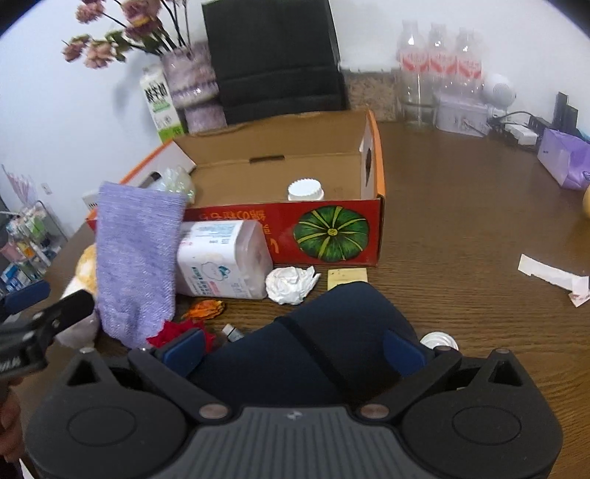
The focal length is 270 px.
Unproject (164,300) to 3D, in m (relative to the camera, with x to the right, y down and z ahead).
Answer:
(-0.108, 0.028, 0.208)

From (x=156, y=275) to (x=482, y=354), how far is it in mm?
259

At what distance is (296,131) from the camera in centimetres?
37.4

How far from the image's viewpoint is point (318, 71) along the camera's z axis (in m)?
0.424

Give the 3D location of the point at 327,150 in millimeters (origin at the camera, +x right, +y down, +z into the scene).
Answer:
(48, -175, 389)

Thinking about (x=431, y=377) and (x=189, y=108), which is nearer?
(x=431, y=377)

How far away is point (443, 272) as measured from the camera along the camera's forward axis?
0.216 m

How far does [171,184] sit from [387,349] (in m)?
0.320

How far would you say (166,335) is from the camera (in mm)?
191

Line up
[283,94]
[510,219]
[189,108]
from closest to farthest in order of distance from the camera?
[510,219] → [283,94] → [189,108]

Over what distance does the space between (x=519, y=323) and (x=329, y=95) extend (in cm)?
49.2

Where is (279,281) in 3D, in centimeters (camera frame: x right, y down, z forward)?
(-1.3, 1.2, 21.7)

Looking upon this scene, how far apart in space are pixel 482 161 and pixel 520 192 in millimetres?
88

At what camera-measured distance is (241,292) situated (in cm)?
21.6

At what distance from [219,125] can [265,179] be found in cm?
33.2

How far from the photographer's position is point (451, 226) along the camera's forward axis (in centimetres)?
25.1

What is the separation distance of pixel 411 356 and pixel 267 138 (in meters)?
0.385

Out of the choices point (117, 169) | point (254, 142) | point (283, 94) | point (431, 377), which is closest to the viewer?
point (431, 377)

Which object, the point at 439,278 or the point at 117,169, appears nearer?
the point at 439,278

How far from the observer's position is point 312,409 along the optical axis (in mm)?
57

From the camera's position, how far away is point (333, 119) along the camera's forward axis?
1.142 ft

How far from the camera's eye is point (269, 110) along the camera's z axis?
50.8 cm

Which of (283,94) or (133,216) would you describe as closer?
(133,216)
